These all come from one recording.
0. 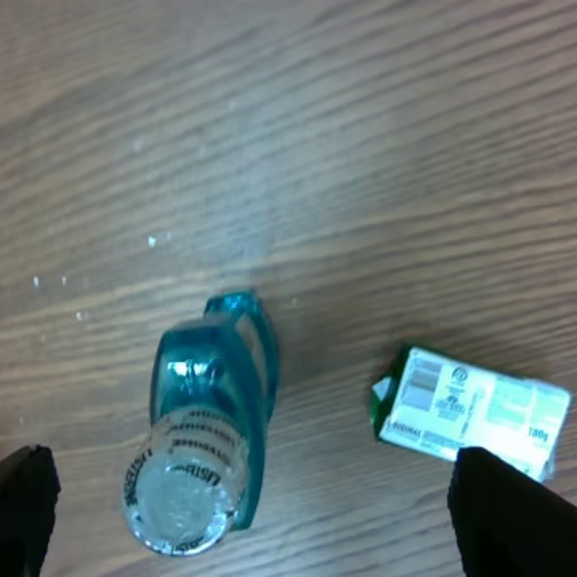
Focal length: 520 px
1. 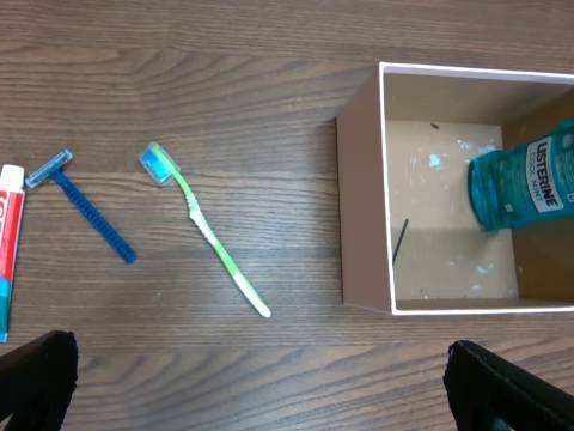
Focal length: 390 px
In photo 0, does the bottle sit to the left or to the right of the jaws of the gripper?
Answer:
Left.
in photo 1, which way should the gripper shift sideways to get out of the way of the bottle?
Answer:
Left.
